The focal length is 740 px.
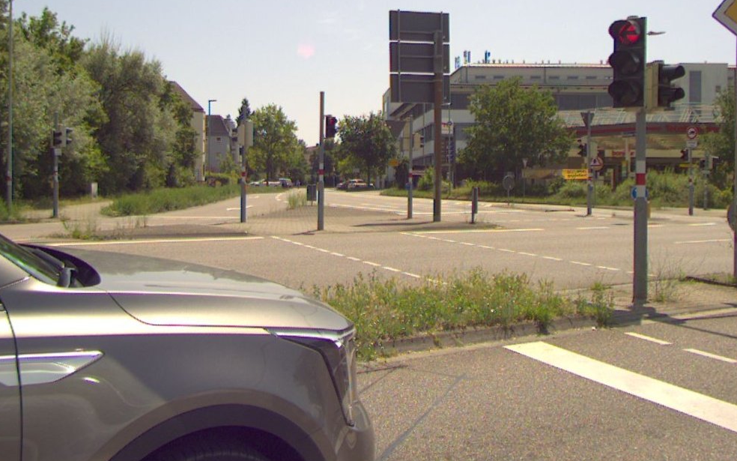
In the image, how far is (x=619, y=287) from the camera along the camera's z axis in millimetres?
10399

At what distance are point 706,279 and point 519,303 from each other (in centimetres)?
482

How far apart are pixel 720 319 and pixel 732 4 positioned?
5304 millimetres

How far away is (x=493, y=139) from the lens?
59717mm

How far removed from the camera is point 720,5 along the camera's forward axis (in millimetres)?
11580

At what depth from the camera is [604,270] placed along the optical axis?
11810 millimetres

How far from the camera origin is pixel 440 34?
81.9ft

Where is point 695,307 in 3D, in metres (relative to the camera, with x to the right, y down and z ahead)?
(3.71, 0.83, 9.15)

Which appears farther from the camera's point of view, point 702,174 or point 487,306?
point 702,174

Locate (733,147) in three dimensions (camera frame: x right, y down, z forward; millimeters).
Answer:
(24779, -5662, 54154)

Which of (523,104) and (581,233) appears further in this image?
(523,104)

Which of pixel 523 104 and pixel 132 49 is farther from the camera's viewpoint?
pixel 523 104

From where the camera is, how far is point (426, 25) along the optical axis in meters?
24.7

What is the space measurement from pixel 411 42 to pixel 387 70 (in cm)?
125

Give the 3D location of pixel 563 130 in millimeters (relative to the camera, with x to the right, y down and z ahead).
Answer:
(16183, -8241, 64399)

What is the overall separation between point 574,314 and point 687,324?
1.10 m

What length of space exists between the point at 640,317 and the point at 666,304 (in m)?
0.97

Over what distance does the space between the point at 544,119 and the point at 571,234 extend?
4041 cm

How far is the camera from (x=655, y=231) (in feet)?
67.8

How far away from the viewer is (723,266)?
12.3 meters

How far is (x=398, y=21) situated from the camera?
961 inches

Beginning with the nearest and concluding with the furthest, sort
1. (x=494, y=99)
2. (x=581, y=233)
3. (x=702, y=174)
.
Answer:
(x=581, y=233) < (x=702, y=174) < (x=494, y=99)

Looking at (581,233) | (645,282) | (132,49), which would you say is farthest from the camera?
(132,49)
